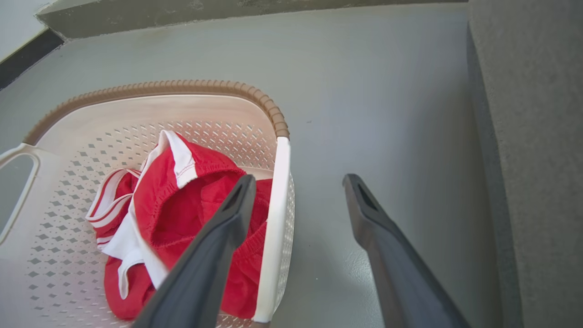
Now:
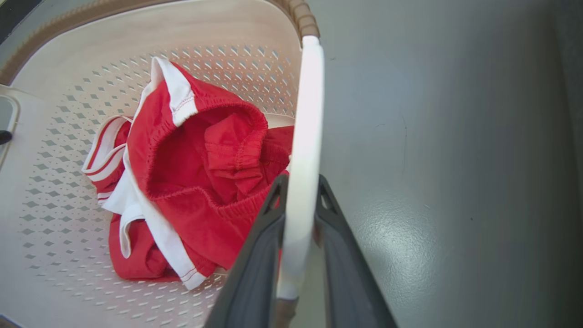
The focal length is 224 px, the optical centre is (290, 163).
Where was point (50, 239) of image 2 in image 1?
[52, 281]
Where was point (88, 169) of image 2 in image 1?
[92, 217]
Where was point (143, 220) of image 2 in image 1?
[142, 264]
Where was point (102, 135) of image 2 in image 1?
[106, 185]
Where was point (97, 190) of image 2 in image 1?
[97, 235]
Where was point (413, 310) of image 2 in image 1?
out of view
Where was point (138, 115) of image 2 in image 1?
[145, 175]
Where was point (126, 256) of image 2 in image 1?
[124, 297]
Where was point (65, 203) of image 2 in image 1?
[67, 247]
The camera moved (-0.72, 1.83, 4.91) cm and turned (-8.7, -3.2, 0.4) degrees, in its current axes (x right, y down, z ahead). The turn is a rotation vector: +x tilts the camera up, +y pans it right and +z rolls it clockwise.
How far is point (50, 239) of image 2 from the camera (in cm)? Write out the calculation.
In image 1: (52, 281)
Lens distortion: too large to triangulate
Estimated depth ≈ 20.3 cm
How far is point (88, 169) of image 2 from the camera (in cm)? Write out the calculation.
In image 1: (92, 217)
Lens distortion: too large to triangulate
Estimated depth ≈ 23.3 cm
